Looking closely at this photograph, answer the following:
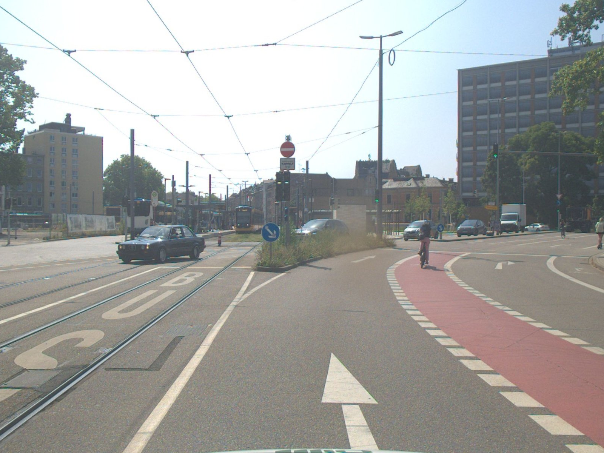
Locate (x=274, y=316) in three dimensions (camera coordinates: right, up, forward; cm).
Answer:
(-45, -138, 985)

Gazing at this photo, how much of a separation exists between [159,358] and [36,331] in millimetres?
2545

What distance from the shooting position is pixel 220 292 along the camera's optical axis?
1275cm

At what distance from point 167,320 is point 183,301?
2.28 meters

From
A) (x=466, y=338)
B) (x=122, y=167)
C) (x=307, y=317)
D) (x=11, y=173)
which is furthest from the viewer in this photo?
(x=11, y=173)

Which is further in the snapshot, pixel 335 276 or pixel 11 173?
pixel 11 173

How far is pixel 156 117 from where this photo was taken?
24974 mm

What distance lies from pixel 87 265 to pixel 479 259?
1578 cm

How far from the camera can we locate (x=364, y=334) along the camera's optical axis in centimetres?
823

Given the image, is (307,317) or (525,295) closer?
(307,317)

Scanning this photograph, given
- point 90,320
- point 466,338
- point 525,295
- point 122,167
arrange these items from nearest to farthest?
point 466,338 < point 90,320 < point 525,295 < point 122,167

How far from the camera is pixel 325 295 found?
42.5ft

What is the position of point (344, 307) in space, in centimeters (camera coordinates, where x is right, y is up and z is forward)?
(76, -139, 1102)

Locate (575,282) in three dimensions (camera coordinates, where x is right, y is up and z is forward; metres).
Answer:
(7.66, -1.49, 17.25)

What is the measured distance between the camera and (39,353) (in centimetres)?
673

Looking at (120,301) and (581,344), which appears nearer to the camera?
(581,344)

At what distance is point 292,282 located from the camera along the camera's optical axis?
15367 millimetres

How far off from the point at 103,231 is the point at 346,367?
6073 centimetres

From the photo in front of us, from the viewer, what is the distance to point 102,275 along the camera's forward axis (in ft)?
55.4

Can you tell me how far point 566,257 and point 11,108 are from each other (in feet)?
207

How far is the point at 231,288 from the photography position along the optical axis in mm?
13575

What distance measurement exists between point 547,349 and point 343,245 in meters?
21.5

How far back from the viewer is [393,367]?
632cm
